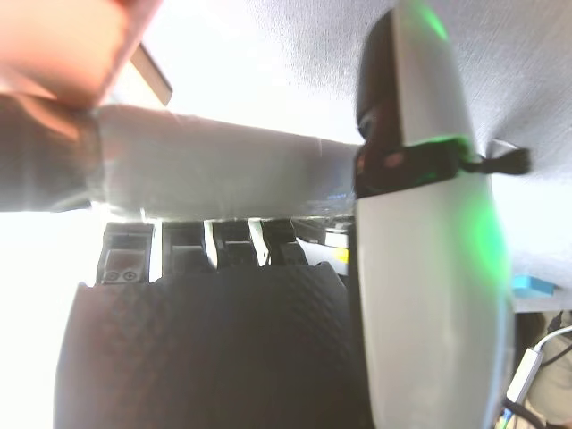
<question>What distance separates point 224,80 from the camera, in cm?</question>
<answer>19.0</answer>
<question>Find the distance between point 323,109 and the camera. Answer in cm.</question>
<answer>18.4</answer>
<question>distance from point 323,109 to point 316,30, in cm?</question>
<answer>5.4</answer>
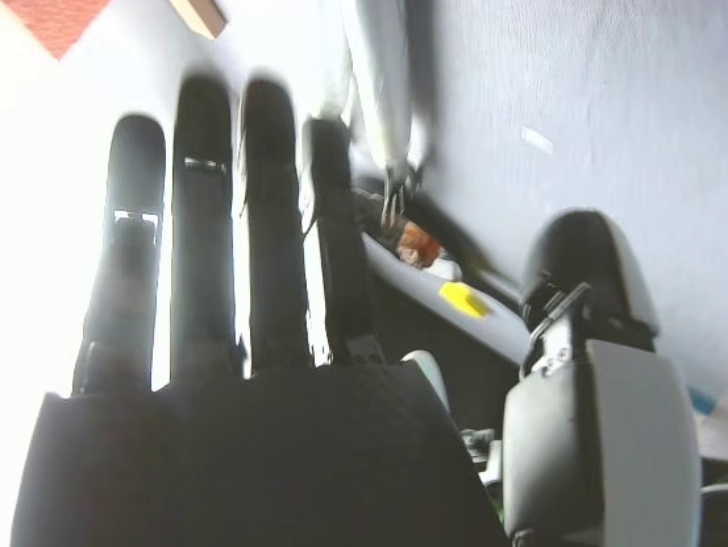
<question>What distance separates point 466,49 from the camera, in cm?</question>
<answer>18.2</answer>
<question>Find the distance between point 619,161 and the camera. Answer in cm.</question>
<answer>18.0</answer>
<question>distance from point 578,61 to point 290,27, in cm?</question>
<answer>17.3</answer>
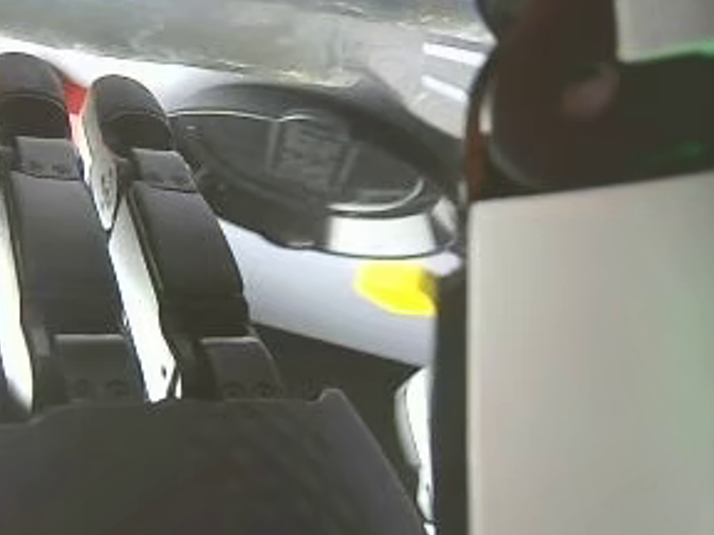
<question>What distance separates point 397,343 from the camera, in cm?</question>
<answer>67.2</answer>
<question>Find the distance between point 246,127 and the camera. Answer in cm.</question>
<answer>35.7</answer>
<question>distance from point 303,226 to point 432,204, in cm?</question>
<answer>7.3</answer>
